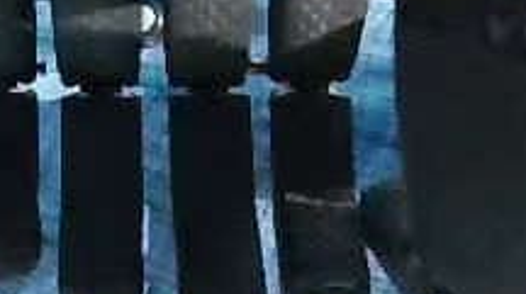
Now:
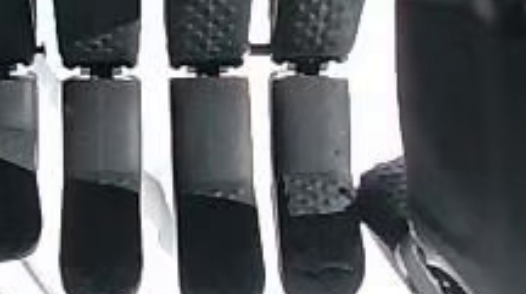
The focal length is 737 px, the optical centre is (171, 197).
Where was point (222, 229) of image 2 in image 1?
moved
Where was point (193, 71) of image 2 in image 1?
moved
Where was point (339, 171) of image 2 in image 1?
moved
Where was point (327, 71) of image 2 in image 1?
moved
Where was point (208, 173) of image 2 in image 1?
moved
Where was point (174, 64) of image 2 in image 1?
moved
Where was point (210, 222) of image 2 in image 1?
moved
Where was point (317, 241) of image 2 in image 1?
moved
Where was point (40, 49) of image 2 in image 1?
moved
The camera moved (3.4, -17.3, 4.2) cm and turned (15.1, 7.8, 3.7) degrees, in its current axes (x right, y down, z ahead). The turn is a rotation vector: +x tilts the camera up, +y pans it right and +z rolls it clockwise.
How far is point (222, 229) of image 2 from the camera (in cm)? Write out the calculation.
In image 1: it moved, so can't triangulate
Depth by eye ≈ 13.9 cm
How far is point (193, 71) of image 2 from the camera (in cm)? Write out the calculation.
In image 1: it moved, so can't triangulate
Depth by eye ≈ 13.9 cm
